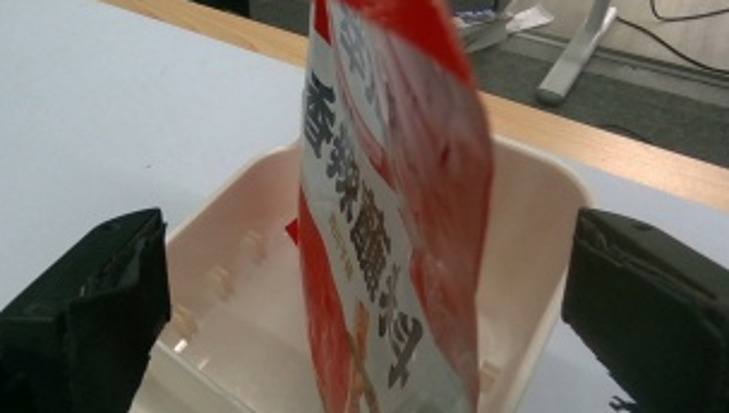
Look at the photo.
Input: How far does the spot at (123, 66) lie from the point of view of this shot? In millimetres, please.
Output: 383 millimetres
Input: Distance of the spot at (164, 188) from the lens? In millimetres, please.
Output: 300 millimetres
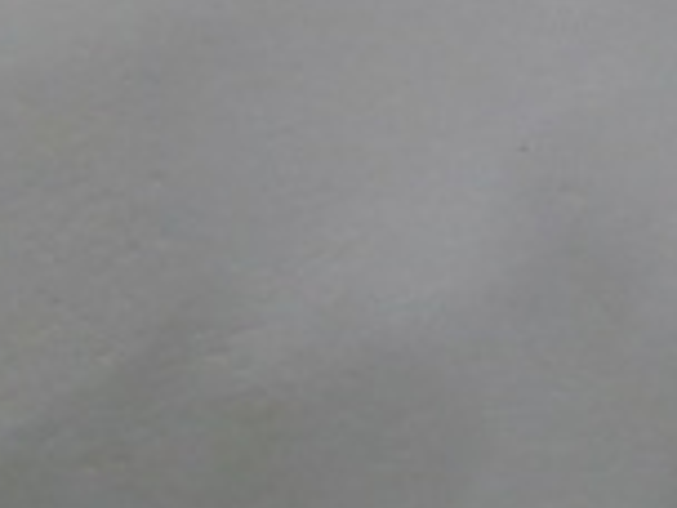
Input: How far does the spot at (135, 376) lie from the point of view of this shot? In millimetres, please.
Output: 134 millimetres
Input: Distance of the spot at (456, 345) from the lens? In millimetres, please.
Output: 138 millimetres
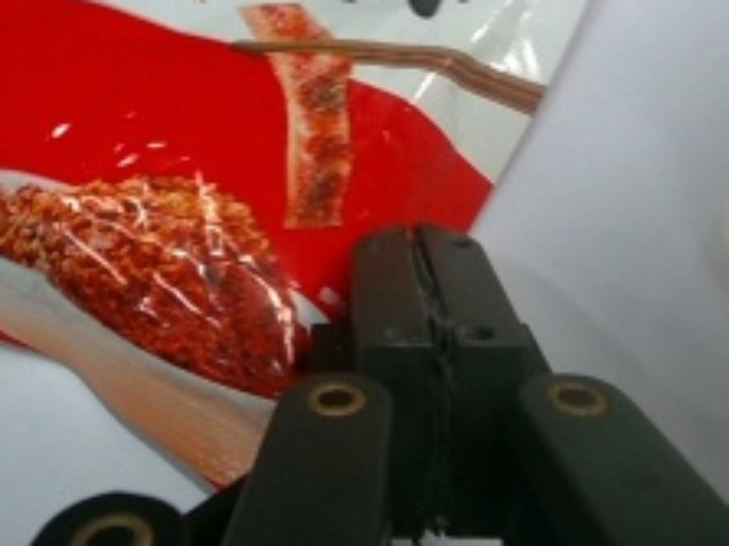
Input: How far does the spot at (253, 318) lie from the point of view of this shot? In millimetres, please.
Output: 94 millimetres
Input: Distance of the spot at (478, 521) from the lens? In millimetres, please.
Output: 78 millimetres
